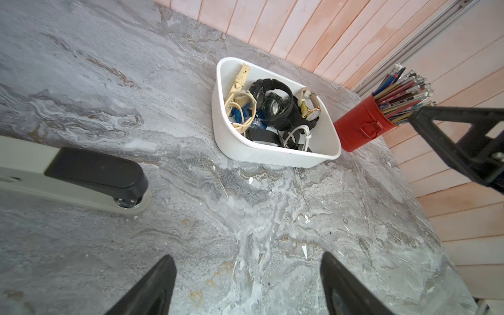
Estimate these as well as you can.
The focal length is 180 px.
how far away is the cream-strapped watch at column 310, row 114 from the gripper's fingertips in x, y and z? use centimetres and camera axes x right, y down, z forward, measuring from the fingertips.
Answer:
[11.8, -13.2, 23.5]
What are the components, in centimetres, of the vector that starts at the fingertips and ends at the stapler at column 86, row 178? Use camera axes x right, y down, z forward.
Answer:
[-12.6, -3.7, 4.2]
